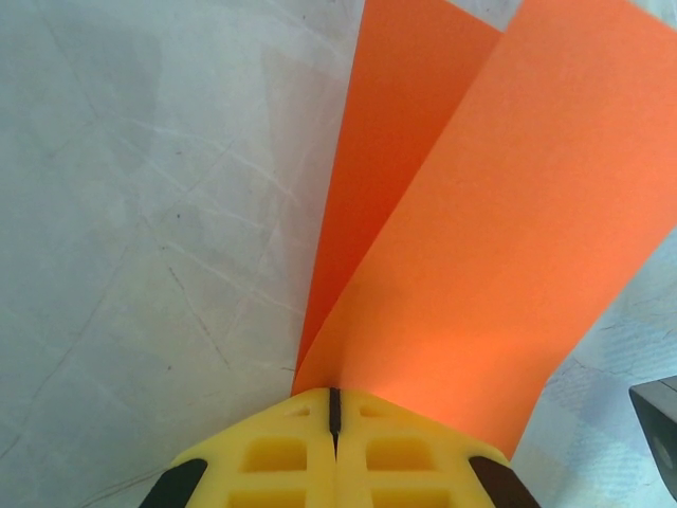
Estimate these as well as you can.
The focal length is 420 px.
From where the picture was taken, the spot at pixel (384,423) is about 7.2 centimeters away.
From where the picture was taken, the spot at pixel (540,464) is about 17.4 centimeters away.
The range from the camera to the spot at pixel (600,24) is 10.4 centimeters.
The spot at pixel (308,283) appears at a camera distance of 8.2 centimeters.
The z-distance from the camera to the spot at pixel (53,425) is 6.4 centimeters.
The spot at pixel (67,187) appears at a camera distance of 5.6 centimeters.
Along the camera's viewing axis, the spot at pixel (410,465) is 7.0 centimeters out.
